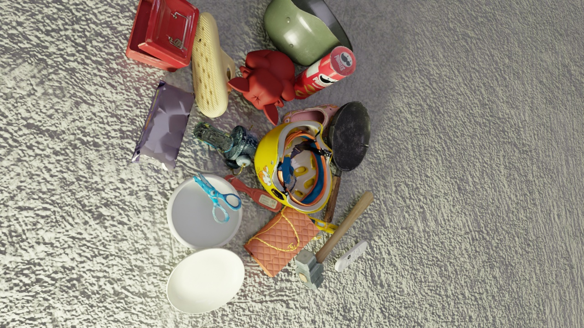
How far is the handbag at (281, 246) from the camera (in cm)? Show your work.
Opposite edges: (257, 263), (307, 215)
Physical size parallel to the image plane ≈ 17.8 cm
Size in pixels = √((307 - 257)² + (263 - 215)²) = 69 px
Focal length ≈ 420 px
Depth = focal length × physical size / size in pixels = 420 × 17.8 / 69 = 108.3 cm
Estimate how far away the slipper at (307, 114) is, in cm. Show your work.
Opposite edges: (282, 118), (327, 129)
Physical size parallel to the image plane ≈ 12.8 cm
Size in pixels = √((327 - 282)² + (129 - 118)²) = 46 px
Depth = focal length × physical size / size in pixels = 420 × 12.8 / 46 = 116.9 cm
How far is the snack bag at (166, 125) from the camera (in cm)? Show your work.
Opposite edges: (161, 80), (135, 161)
Physical size parallel to the image plane ≈ 19.8 cm
Size in pixels = √((161 - 135)² + (161 - 80)²) = 85 px
Depth = focal length × physical size / size in pixels = 420 × 19.8 / 85 = 97.8 cm
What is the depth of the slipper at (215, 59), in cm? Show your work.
Opposite edges: (207, 12), (214, 118)
Physical size parallel to the image plane ≈ 26.0 cm
Size in pixels = √((214 - 207)² + (118 - 12)²) = 106 px
Depth = focal length × physical size / size in pixels = 420 × 26.0 / 106 = 103.0 cm
